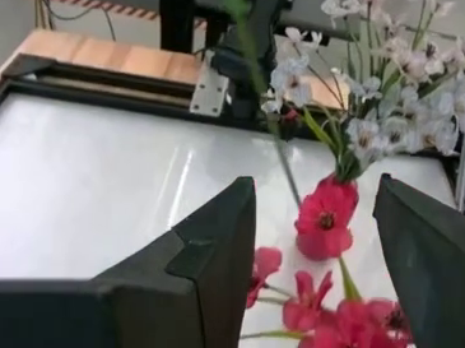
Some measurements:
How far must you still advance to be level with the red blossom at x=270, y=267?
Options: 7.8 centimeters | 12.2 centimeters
7.8 centimeters
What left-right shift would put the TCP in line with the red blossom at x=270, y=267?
Left 1.6 centimeters
